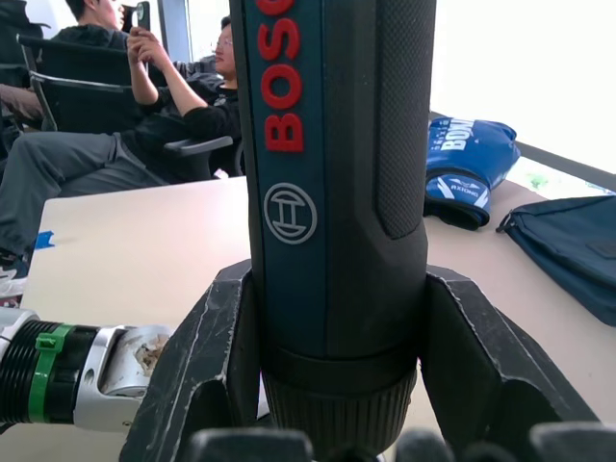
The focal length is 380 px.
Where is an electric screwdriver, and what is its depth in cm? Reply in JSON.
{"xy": [334, 71], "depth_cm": 5.9}
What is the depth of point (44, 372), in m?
0.195
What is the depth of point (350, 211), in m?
0.065
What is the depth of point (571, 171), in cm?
72.6
